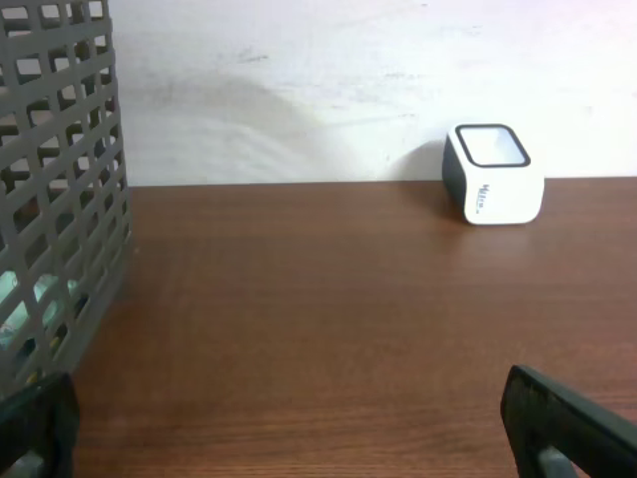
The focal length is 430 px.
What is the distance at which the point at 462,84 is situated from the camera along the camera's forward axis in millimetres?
578

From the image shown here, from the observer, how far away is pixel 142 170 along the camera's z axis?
0.615 metres

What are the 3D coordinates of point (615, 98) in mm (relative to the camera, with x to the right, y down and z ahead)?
(399, -189, 600)

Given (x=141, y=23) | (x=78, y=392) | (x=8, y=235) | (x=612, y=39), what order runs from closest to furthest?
(x=8, y=235)
(x=78, y=392)
(x=141, y=23)
(x=612, y=39)

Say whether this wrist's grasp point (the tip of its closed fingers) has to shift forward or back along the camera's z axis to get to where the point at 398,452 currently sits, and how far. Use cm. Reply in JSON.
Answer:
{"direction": "forward", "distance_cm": 17.4}

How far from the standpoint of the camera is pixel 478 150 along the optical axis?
531mm

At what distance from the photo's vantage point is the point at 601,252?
0.476m

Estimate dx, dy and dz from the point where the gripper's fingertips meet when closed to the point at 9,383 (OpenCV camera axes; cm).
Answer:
(-15.5, 4.2, 12.0)

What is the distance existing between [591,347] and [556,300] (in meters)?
0.059

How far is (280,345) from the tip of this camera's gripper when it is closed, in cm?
25.8

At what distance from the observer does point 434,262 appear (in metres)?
0.455

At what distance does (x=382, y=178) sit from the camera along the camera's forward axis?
641 mm

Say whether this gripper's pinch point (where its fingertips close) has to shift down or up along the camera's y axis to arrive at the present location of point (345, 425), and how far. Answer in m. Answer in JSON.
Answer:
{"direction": "down", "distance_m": 0.089}

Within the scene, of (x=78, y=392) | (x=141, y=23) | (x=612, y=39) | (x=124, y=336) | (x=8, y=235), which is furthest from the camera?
(x=612, y=39)

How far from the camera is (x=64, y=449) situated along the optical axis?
8.8 centimetres

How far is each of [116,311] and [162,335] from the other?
5.9 cm

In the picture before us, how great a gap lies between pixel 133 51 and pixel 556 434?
0.601 metres

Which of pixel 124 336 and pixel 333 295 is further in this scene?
pixel 333 295

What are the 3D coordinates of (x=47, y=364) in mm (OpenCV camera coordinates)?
(-171, 79, 260)

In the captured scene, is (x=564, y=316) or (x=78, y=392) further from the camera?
(x=564, y=316)

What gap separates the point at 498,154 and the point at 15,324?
0.507m

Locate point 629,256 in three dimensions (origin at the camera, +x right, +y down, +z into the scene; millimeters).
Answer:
(327, 19, 469)

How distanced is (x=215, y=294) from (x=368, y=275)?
0.491 feet

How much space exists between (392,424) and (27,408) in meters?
0.251

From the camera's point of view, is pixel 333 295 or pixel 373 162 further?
pixel 373 162

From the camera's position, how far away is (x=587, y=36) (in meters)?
0.558

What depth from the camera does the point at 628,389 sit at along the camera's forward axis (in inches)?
12.46
